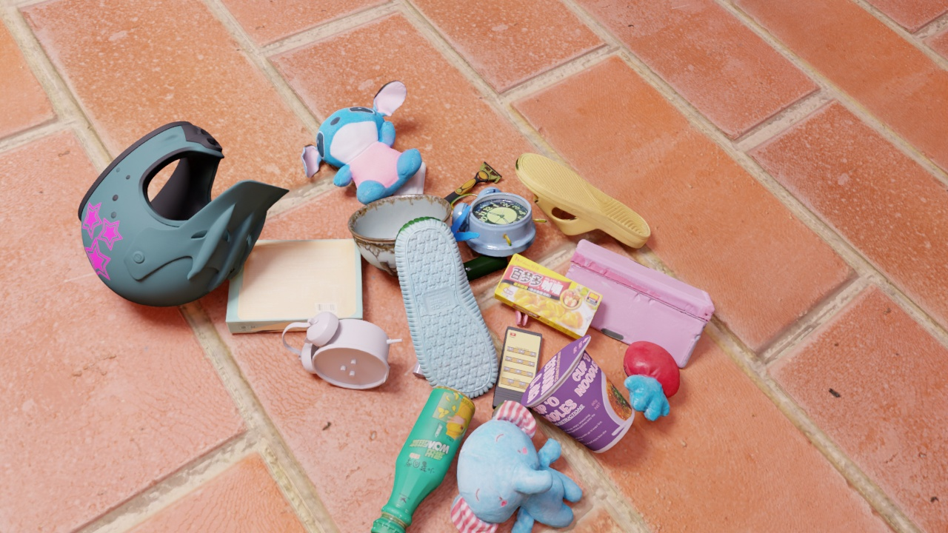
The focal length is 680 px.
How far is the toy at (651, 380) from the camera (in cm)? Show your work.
Endpoints: (651, 342), (651, 420)
Physical span ≈ 11.6 cm
Span in the image = 420 - 342 = 78 px
Depth = focal length · physical span / span in the image = 680 · 11.6 / 78 = 101.1 cm
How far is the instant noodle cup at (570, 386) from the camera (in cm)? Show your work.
Endpoints: (546, 362), (628, 430)
Physical span ≈ 14.8 cm
Span in the image = √((628 - 546)² + (430 - 362)²) = 107 px
Depth = focal length · physical span / span in the image = 680 · 14.8 / 107 = 94.1 cm
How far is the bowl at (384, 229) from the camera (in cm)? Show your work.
Endpoints: (368, 262), (438, 196)
Physical span ≈ 14.8 cm
Span in the image = √((438 - 368)² + (262 - 196)²) = 96 px
Depth = focal length · physical span / span in the image = 680 · 14.8 / 96 = 104.8 cm
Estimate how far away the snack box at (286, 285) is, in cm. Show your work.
Endpoints: (229, 285), (362, 285)
Physical span ≈ 20.0 cm
Span in the image = 362 - 229 = 133 px
Depth = focal length · physical span / span in the image = 680 · 20.0 / 133 = 102.3 cm
